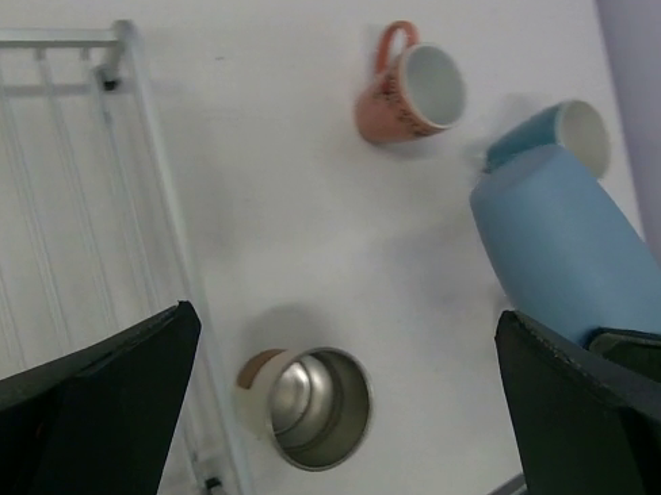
Does the blue cup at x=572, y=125 appear somewhere other than right of the photo's centre?
Answer: no
If the image centre were the origin and the x-axis pointed left, would the blue cup's x value be positive or negative?
Answer: negative
